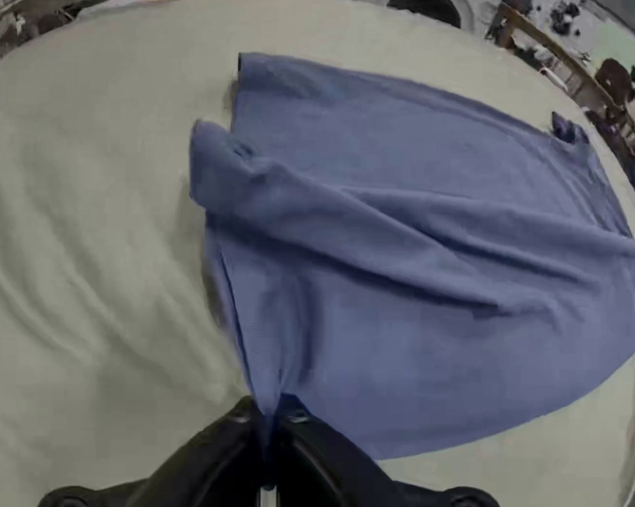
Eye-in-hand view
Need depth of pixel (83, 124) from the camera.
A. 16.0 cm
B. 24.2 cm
A. 16.0 cm
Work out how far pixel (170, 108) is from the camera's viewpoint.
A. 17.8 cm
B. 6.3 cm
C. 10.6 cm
A. 17.8 cm
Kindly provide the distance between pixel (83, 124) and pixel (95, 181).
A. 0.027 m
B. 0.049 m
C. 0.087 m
C. 0.087 m
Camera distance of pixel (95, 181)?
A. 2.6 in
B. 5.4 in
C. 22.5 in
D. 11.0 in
B. 5.4 in
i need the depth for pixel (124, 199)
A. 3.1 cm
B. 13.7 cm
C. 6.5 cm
B. 13.7 cm
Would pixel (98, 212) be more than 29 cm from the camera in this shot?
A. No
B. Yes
A. No
